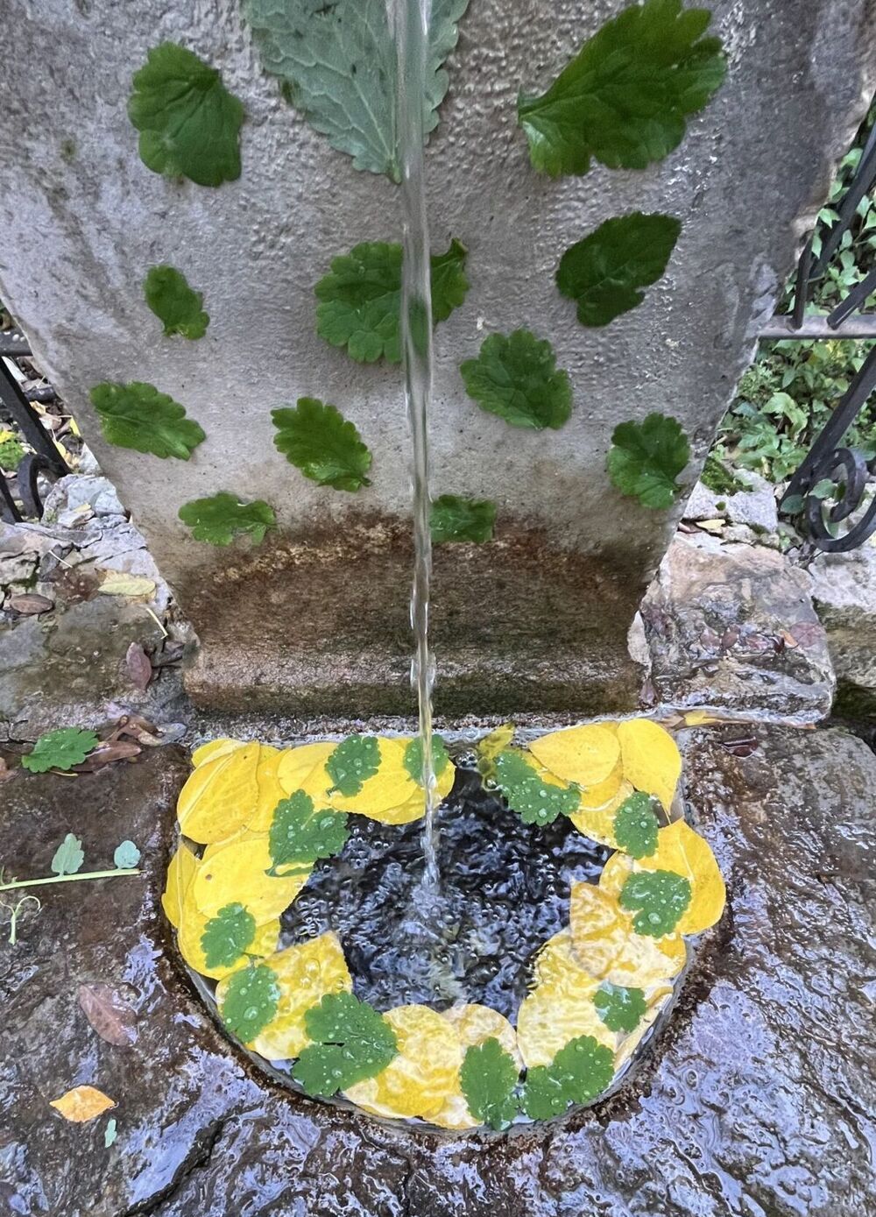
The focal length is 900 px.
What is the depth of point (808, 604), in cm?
65.7
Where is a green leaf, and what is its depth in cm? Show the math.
Location: (380, 298)
Endpoints: (316, 324), (465, 263)
Apparent size = sqrt((465 - 316)**2 + (324 - 263)**2) = 161 px
Physical size ~ 7.6 cm
Distance from the camera = focal length * physical size / apparent size = 900 * 7.6 / 161 = 42.5 cm
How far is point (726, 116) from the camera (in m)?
0.37
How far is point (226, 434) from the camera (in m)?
0.48
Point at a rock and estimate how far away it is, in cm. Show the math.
Location: (736, 632)
Endpoints: (659, 571), (829, 710)
Apparent size = sqrt((829 - 659)**2 + (710 - 571)**2) = 220 px
Physical size ~ 15.6 cm
Distance from the camera = focal length * physical size / apparent size = 900 * 15.6 / 220 = 63.8 cm
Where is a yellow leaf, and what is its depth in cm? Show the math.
Location: (559, 1006)
Endpoints: (549, 1064), (567, 931)
Apparent size = sqrt((567 - 549)**2 + (1064 - 931)**2) = 134 px
Physical size ~ 7.3 cm
Distance from the camera = focal length * physical size / apparent size = 900 * 7.3 / 134 = 49.0 cm
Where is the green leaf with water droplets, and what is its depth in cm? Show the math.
Location: (343, 1044)
Endpoints: (304, 1091), (374, 1009)
Apparent size = sqrt((374 - 304)**2 + (1091 - 1009)**2) = 108 px
Physical size ~ 5.7 cm
Distance from the camera = focal length * physical size / apparent size = 900 * 5.7 / 108 = 47.5 cm
